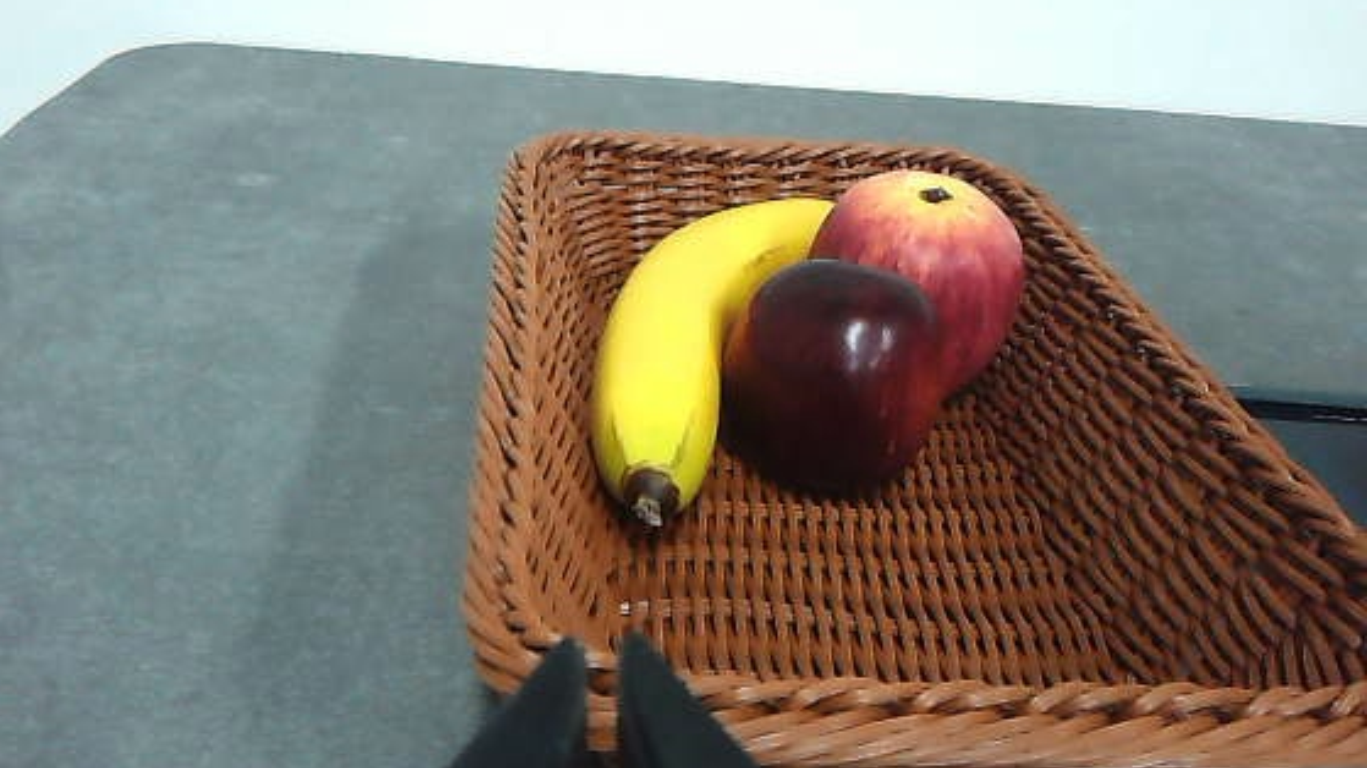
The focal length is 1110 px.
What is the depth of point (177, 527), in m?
0.32
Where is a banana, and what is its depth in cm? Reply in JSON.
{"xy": [671, 338], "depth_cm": 32.6}
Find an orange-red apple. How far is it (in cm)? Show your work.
Pixel: (932, 255)
Edges: (860, 182), (1004, 339)
Apparent size = √((1004 − 860)² + (339 − 182)²) = 213 px
Actual size ≈ 6.8 cm
Distance = focal length × actual size ÷ apparent size = 1110 × 6.8 ÷ 213 = 35.4 cm
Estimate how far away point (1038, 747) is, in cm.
19.2
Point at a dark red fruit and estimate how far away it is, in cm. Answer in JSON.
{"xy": [835, 372], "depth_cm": 30.4}
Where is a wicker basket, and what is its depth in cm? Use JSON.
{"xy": [539, 429], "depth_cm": 26.7}
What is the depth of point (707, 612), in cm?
28.5
